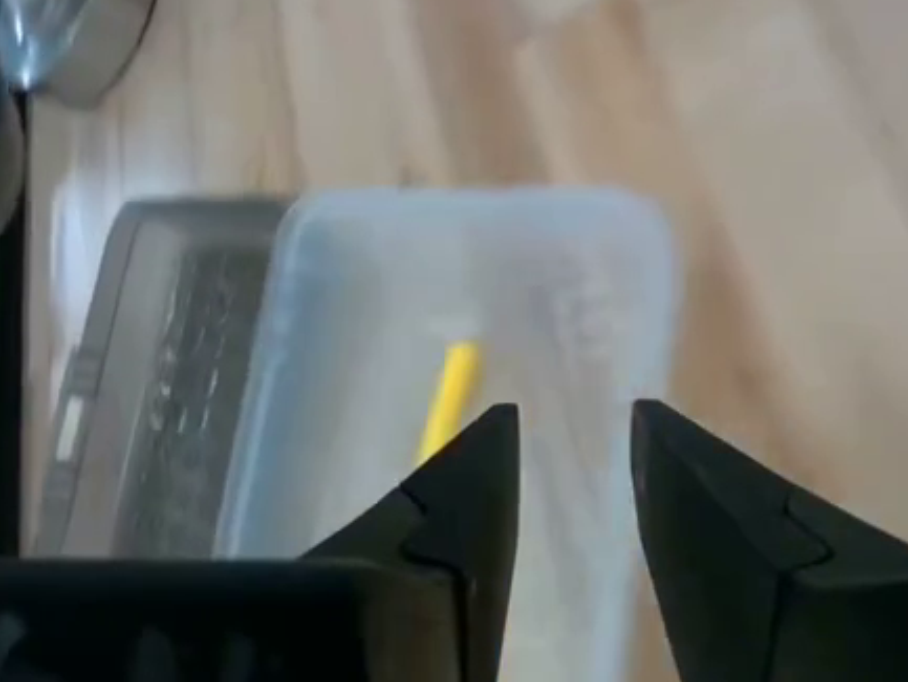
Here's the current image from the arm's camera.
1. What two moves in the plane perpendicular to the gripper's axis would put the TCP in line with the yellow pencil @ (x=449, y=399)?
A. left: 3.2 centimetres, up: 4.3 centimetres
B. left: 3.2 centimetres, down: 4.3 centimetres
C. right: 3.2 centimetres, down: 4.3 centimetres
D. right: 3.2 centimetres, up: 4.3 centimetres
B
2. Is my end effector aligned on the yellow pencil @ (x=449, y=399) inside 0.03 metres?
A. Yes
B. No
B
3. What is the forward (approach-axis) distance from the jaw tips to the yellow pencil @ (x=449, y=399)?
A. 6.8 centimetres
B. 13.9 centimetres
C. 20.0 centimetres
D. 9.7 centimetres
D
